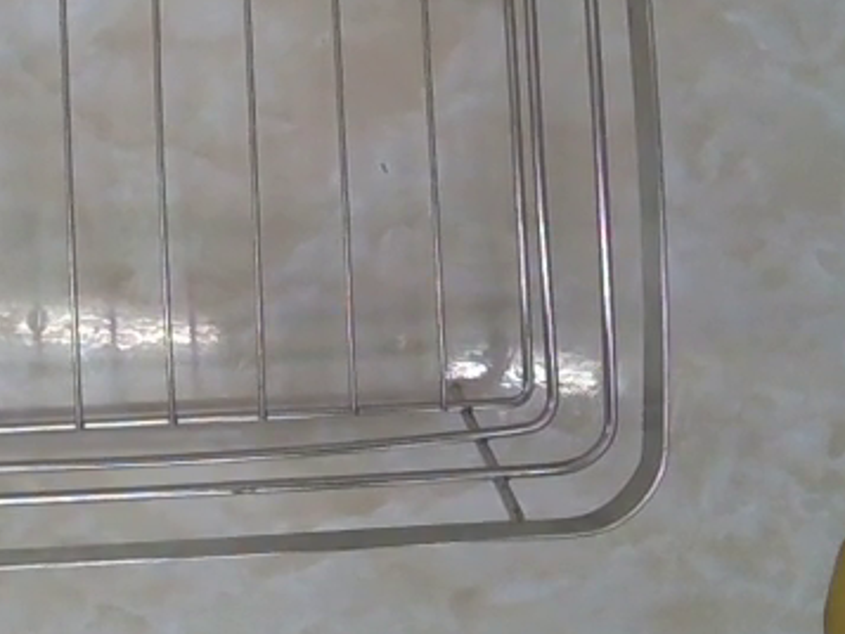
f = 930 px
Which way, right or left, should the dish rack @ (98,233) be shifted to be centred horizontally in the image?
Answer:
Right.
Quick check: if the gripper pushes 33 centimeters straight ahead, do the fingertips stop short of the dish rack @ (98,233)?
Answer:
No.
